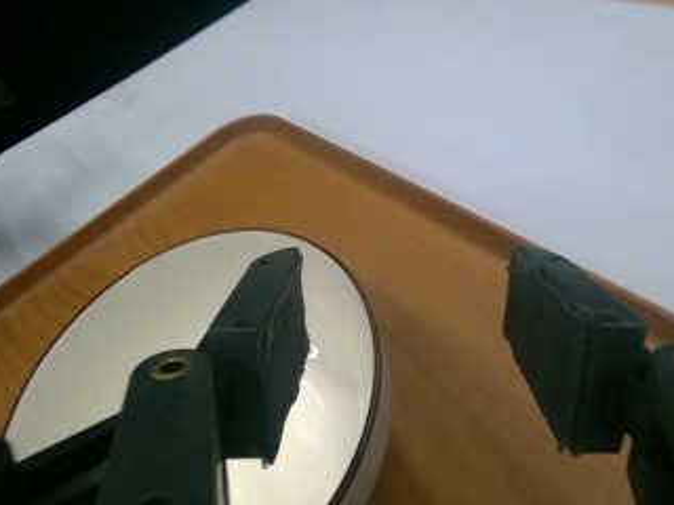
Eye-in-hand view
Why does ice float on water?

Ice is less dense than liquid water.

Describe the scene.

A round, cream-coloured dish with a dark brown rim sits on a brown tray with raised edges. The tray rests on a white surface, and a very dark area fills the top left corner. Two dark gripper jaws reach in from the bottom, one of them over the dish.

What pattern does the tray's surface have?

It has a wood-grain pattern.

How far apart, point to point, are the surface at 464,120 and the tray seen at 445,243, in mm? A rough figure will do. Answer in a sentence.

The real-world distance between the surface at 464,120 and the tray seen at 445,243 is approximately 98mm.

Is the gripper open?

Yes, its jaws are apart.

